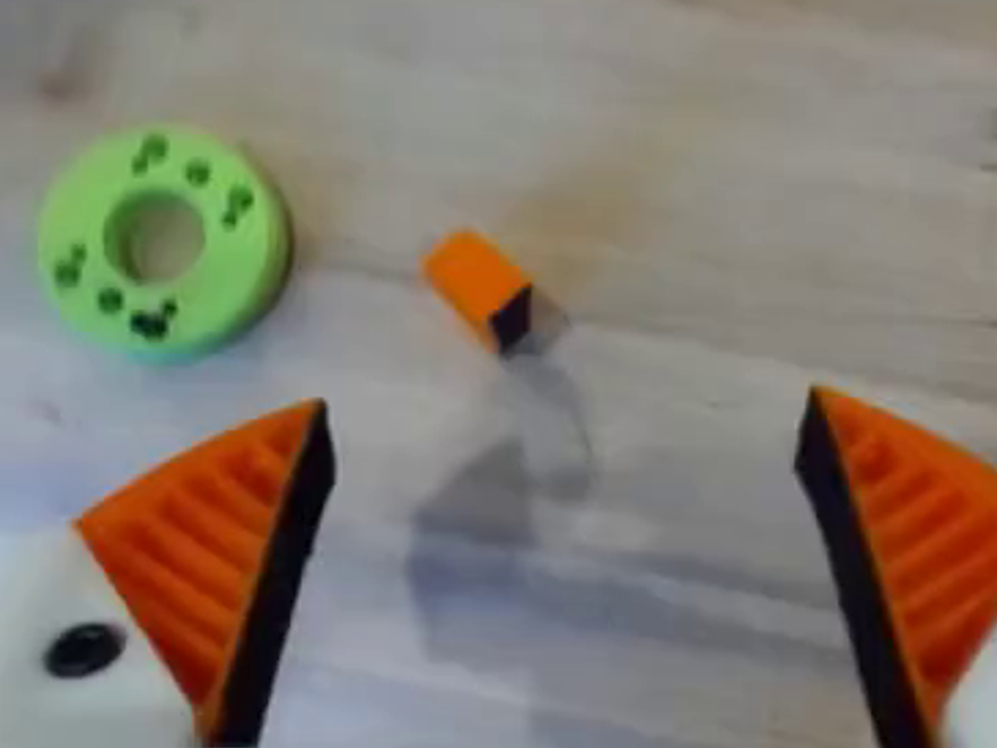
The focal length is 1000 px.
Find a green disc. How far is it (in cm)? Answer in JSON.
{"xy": [162, 319], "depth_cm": 36.8}
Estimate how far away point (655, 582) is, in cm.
37.8
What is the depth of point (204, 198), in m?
0.371
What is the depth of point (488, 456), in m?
0.382
